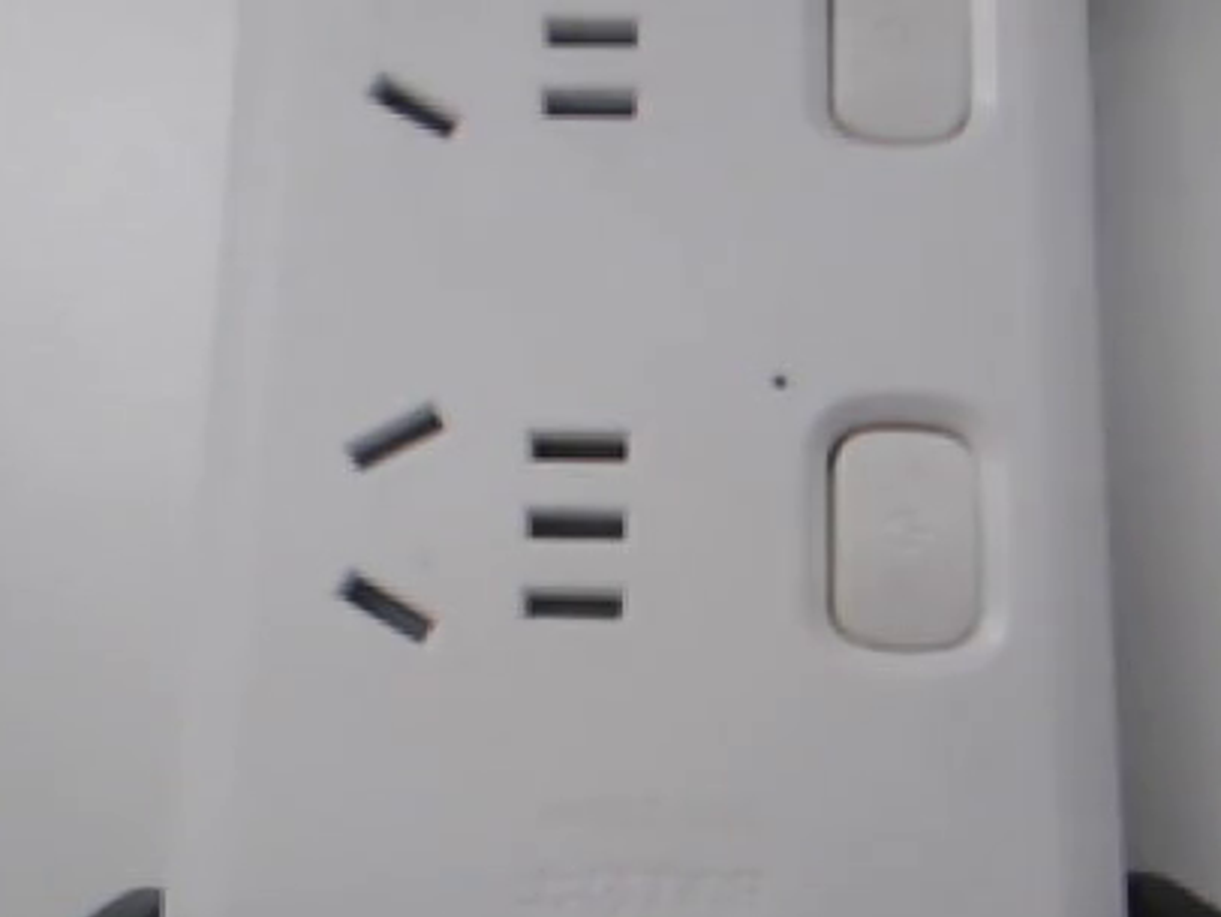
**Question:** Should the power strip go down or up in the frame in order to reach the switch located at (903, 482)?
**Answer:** up

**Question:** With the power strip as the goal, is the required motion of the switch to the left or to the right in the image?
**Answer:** left

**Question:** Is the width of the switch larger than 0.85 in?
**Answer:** no

